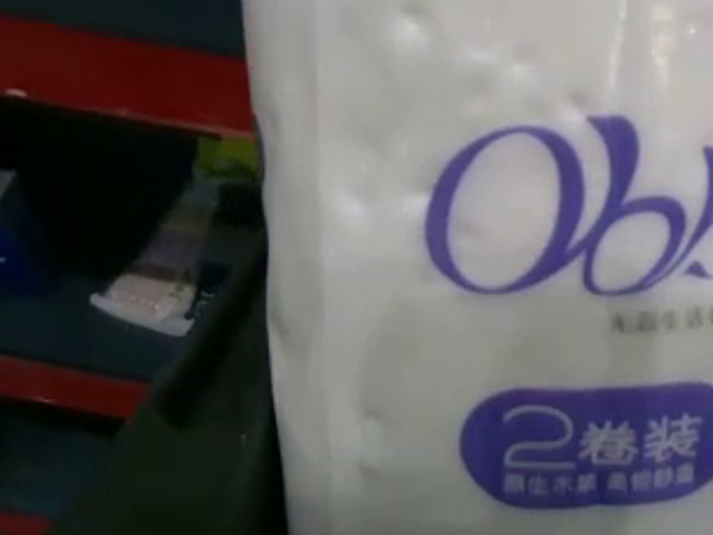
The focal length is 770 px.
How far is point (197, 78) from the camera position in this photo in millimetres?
387

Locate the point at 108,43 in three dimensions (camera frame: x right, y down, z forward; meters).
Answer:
(-0.120, -0.110, 0.393)

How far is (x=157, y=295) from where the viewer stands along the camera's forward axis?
777 mm

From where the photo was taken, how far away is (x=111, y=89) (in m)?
0.397

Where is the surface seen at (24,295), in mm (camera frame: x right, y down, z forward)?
(-321, 26, 816)

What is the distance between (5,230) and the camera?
0.720 metres

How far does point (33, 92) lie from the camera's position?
40.5 cm

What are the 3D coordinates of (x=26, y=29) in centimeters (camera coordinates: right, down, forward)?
(-15.9, -11.7, 39.9)

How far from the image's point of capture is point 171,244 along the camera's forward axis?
0.814m

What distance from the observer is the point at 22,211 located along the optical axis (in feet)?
2.402

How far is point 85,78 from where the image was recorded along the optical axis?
1.306 ft

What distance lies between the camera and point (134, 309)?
78.0cm
